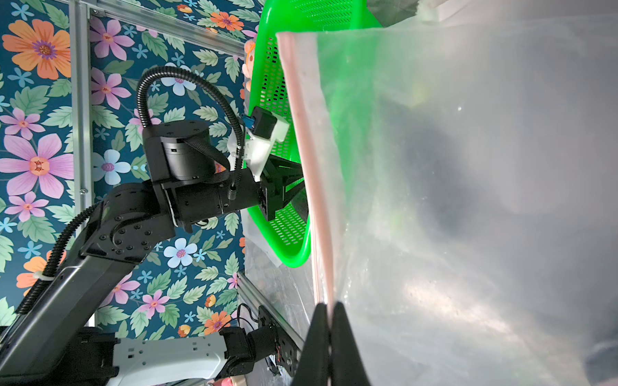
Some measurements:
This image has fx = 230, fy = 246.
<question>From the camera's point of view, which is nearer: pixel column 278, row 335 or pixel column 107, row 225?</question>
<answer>pixel column 107, row 225</answer>
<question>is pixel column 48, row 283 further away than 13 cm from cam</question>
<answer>yes</answer>
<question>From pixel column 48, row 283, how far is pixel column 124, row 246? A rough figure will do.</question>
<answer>9 cm</answer>
